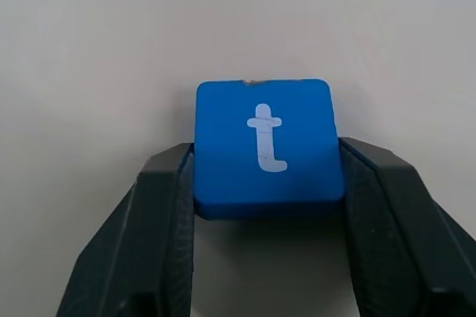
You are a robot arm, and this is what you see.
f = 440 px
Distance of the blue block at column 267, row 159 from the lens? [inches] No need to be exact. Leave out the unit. 4
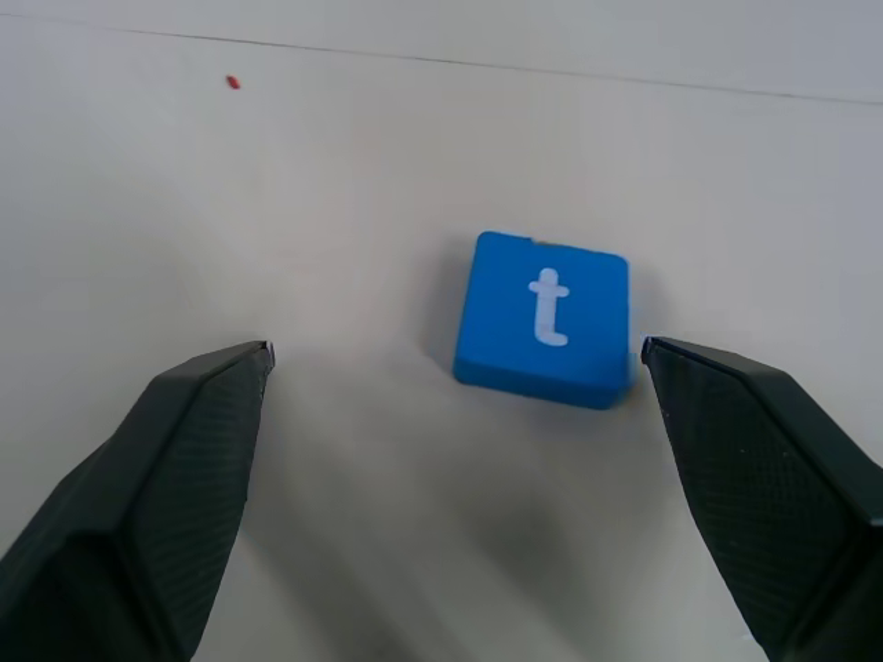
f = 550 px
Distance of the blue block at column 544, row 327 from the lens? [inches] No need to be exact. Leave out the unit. 4
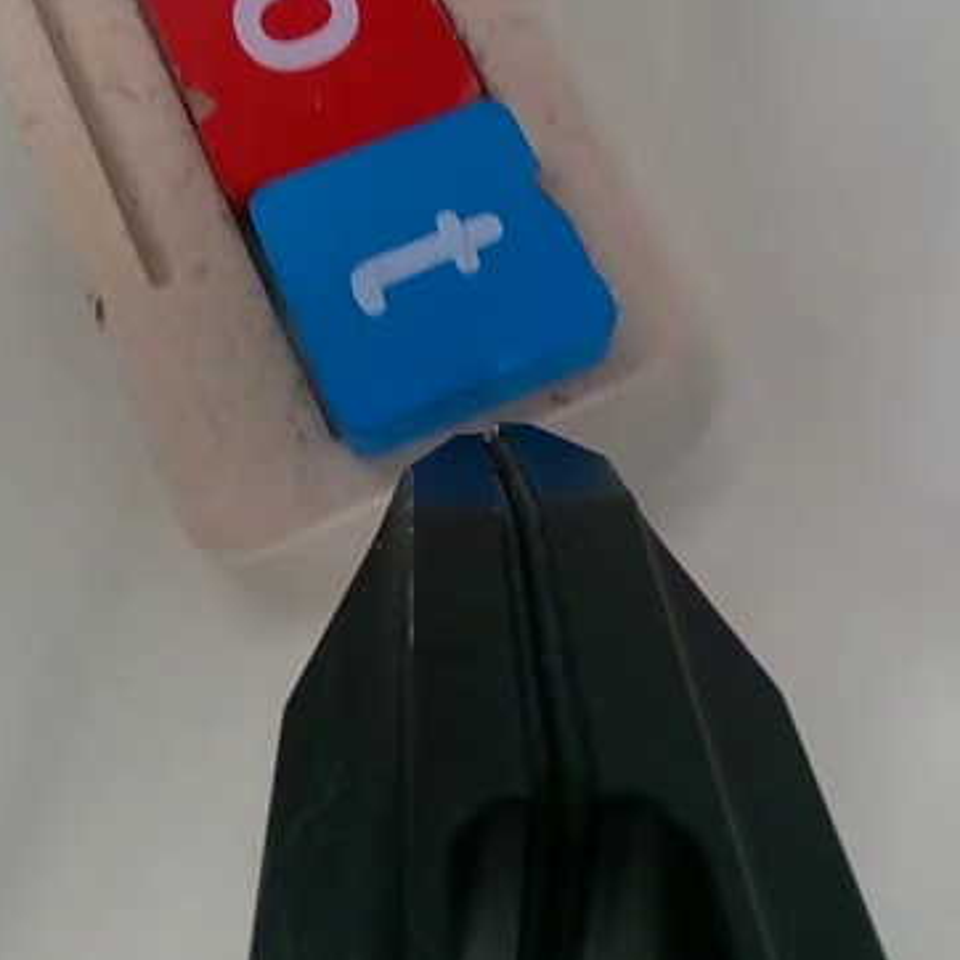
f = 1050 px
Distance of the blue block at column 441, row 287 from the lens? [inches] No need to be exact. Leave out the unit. 4
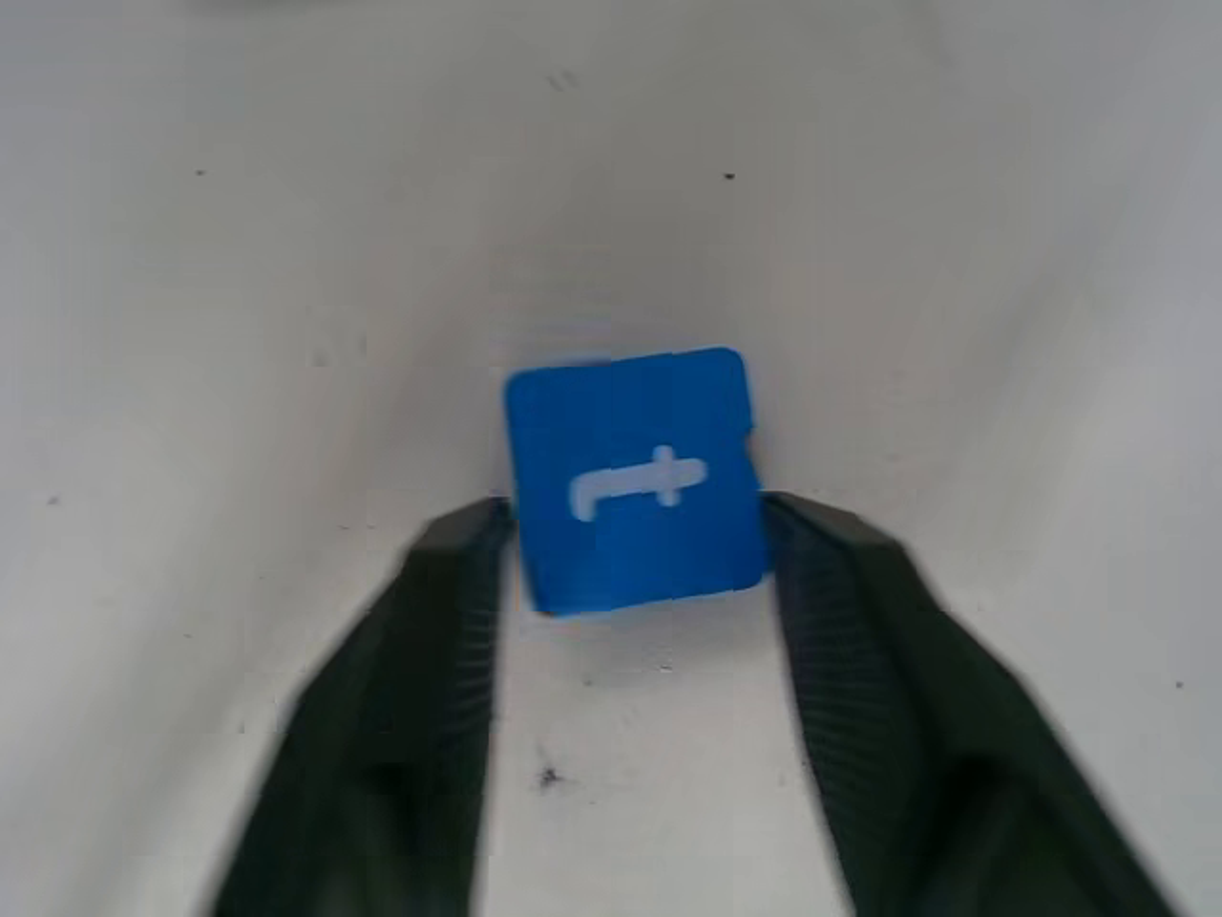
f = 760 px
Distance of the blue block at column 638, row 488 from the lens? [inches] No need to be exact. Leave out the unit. 4
